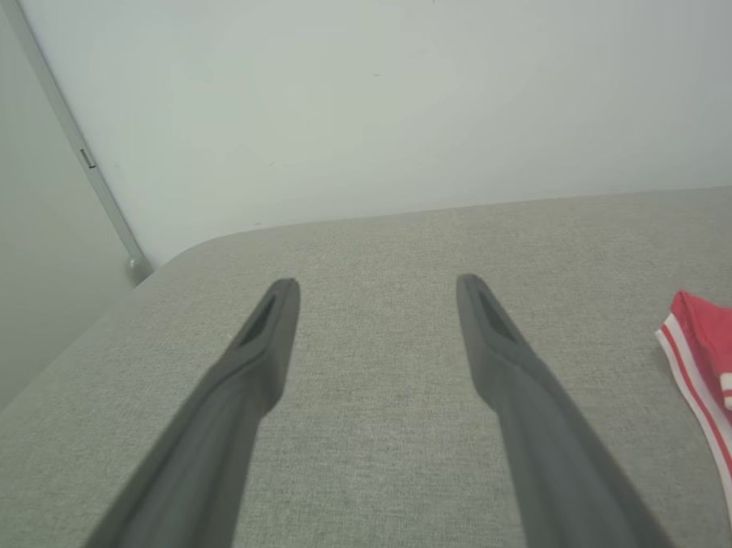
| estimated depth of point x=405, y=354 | 27.9 cm. |
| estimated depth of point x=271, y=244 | 50.2 cm. |
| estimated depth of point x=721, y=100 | 52.6 cm. |
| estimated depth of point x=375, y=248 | 43.1 cm. |
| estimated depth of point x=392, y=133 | 64.9 cm. |
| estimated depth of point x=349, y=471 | 22.0 cm. |
